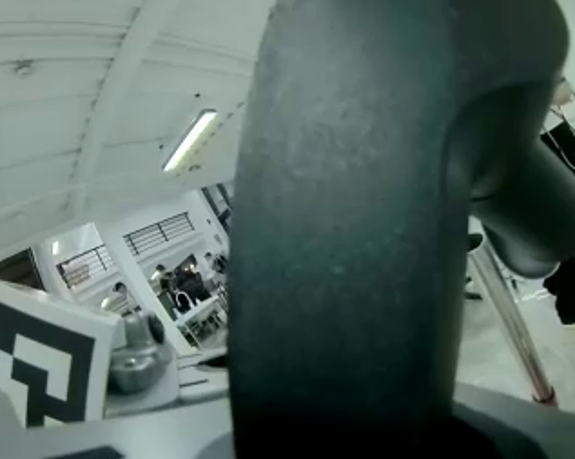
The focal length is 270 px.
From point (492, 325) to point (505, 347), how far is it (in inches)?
8.12

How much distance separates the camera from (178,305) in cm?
433.2

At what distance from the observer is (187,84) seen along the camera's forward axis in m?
2.810

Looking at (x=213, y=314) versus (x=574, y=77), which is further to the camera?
(x=213, y=314)

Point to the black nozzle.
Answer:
(361,167)

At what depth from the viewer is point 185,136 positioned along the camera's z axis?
322.4 centimetres

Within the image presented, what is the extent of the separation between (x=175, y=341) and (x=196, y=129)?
108.24 inches

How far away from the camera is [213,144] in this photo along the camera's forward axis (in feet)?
14.270

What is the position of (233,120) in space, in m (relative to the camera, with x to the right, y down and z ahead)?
(-0.843, -1.570, 4.030)

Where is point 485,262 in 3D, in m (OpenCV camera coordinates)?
(0.180, 0.031, 0.207)

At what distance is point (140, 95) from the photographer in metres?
2.561

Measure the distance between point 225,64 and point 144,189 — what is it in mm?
2660

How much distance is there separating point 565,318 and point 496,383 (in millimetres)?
463

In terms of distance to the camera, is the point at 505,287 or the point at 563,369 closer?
the point at 505,287

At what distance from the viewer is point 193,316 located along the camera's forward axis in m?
4.142

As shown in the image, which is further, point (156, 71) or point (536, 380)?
point (156, 71)

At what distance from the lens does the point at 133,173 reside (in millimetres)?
3920

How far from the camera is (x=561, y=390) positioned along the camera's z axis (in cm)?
57.4
